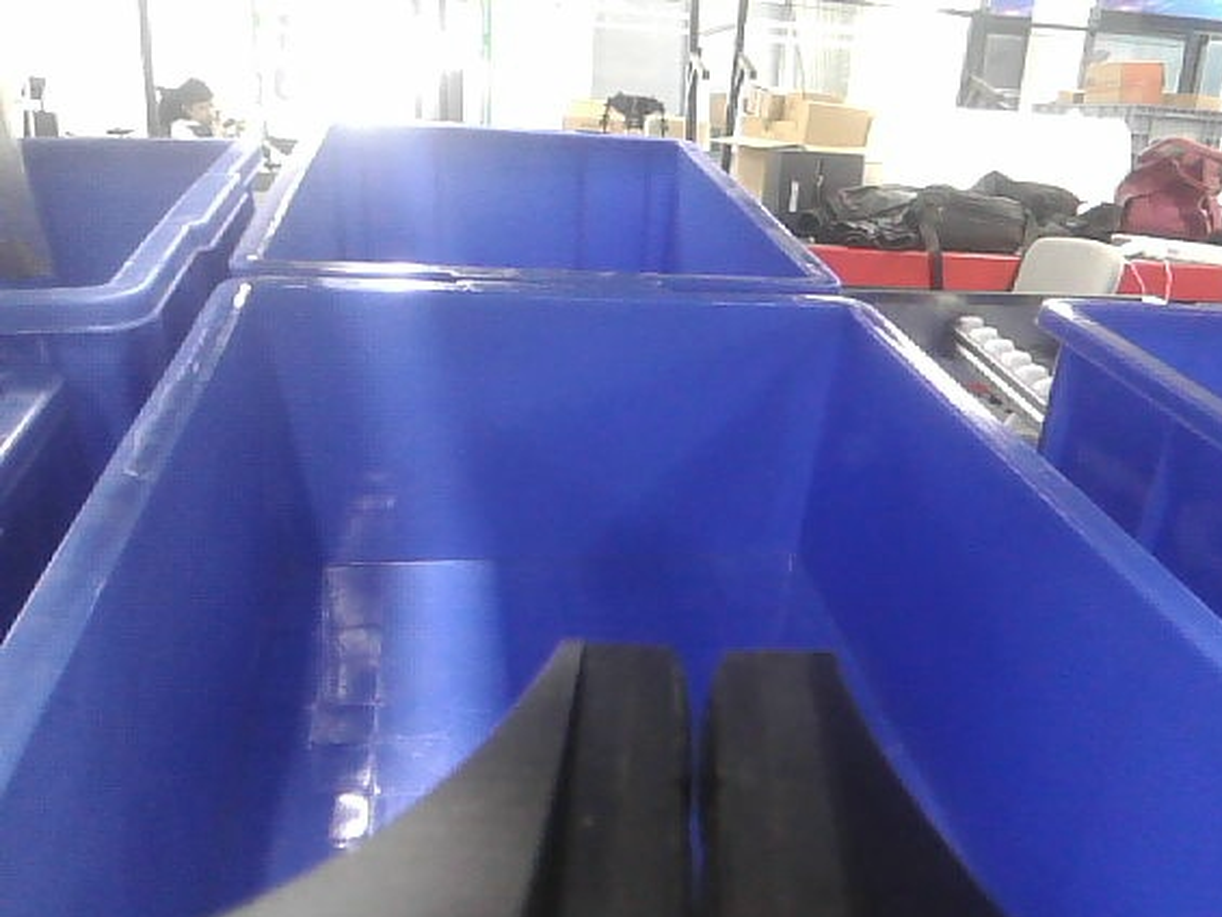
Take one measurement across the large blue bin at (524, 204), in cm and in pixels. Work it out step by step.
True size ≈ 33.8 cm
Endpoints: (269, 196), (766, 213)
Apparent size = √((766 - 269)² + (213 - 196)²) = 497 px
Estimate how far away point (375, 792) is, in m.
0.463
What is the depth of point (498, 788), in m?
0.088
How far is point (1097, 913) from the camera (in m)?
0.374
